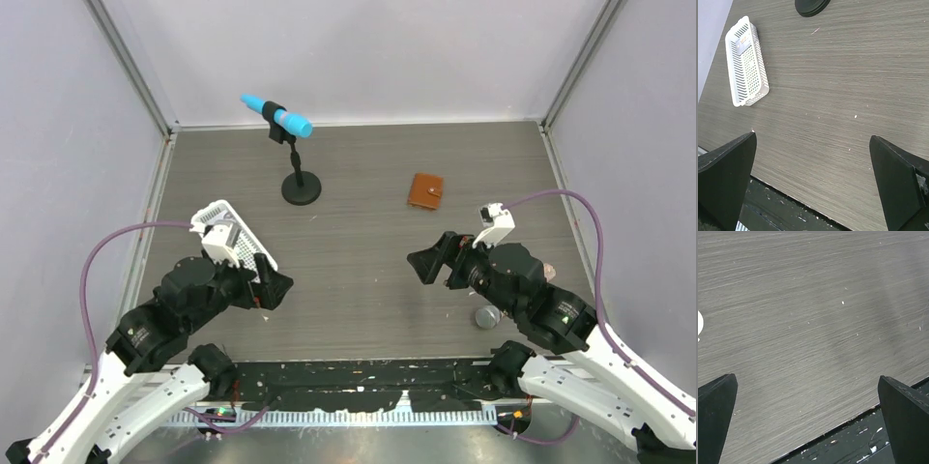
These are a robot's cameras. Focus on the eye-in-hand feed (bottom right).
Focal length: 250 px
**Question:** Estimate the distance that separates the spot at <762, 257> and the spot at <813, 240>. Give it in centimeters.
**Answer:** about 10.5 cm

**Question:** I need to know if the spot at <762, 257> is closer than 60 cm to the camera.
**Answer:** yes

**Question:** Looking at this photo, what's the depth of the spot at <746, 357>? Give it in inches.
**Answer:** about 13.7 in

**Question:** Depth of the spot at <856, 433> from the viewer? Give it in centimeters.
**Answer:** about 40.2 cm

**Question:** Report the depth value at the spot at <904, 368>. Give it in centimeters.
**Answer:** about 47.0 cm

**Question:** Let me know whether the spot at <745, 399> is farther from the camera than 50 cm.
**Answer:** no

